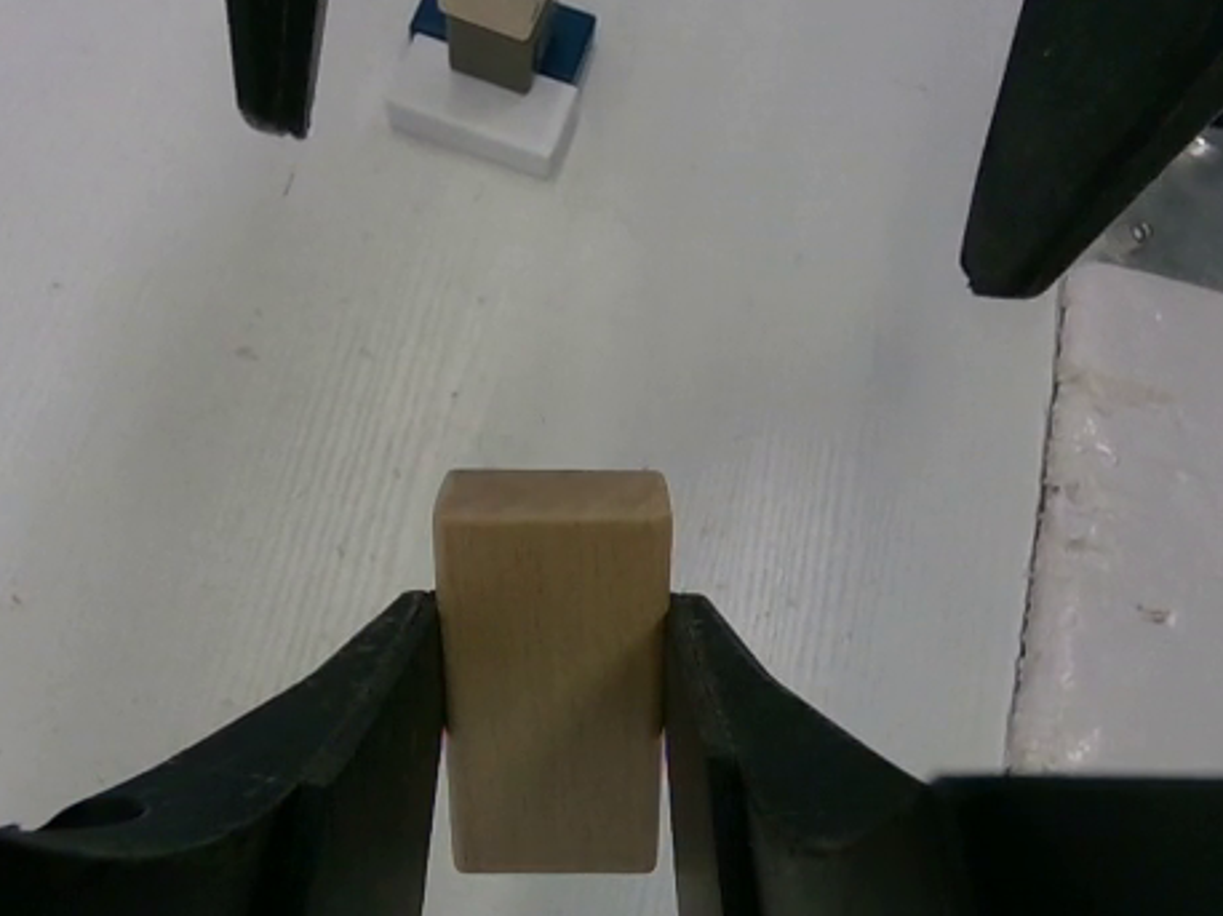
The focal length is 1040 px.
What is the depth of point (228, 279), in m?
0.34
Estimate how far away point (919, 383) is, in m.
0.36
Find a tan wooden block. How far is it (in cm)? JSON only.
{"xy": [551, 559], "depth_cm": 14.0}
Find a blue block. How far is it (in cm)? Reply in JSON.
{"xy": [570, 28], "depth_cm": 36.5}
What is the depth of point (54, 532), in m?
0.32
